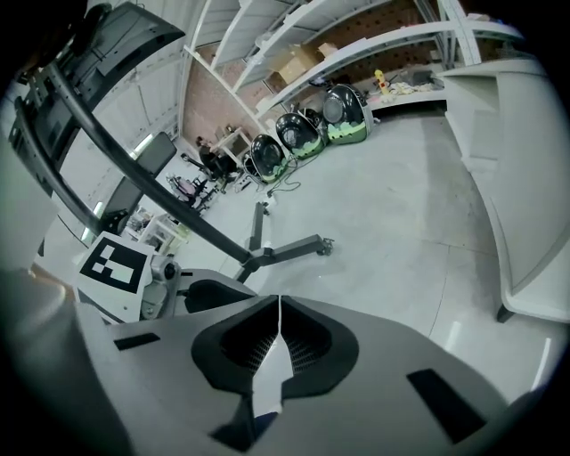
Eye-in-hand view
the surface at (255,303) compared to the surface at (268,108), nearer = The surface at (255,303)
depth reading for the surface at (389,204) = 410 millimetres
closer one (the surface at (321,222), the surface at (214,144)) = The surface at (321,222)
line length the surface at (173,165) to the surface at (214,144) = 2981 millimetres
depth reading for the surface at (226,162) = 2458 millimetres
distance the surface at (226,162) to the surface at (255,303) = 2958 millimetres
